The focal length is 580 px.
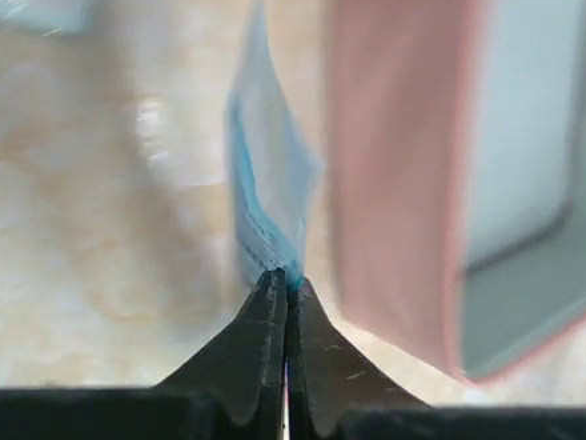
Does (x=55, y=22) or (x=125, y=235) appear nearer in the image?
(x=55, y=22)

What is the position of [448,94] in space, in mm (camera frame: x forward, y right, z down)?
(234, 63, -51)

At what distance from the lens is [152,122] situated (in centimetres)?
23.2

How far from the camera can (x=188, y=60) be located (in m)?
0.235

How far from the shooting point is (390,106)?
260mm

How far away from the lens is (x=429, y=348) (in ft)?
0.953

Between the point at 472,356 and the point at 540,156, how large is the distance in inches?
7.05

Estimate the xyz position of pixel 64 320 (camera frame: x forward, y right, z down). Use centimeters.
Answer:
(23.2, -9.3, 4.1)

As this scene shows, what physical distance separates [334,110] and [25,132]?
148 mm

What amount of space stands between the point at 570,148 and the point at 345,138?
0.240m

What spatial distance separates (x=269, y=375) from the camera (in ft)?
0.278

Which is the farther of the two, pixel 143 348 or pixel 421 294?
pixel 421 294

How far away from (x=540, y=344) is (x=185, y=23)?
0.258 meters

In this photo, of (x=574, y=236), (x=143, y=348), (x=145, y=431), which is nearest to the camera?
(x=145, y=431)

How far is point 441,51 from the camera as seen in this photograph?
0.231 meters

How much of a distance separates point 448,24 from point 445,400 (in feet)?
1.026

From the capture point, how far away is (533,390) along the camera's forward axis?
0.543 m

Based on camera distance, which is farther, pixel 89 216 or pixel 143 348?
pixel 143 348

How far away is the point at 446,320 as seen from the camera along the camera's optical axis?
0.893 ft

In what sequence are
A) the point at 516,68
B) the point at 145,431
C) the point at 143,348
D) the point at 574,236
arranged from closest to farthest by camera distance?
1. the point at 145,431
2. the point at 143,348
3. the point at 516,68
4. the point at 574,236

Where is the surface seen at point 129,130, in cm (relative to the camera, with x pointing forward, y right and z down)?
(22.7, -6.5, -3.6)

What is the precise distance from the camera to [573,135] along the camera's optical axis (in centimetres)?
43.8
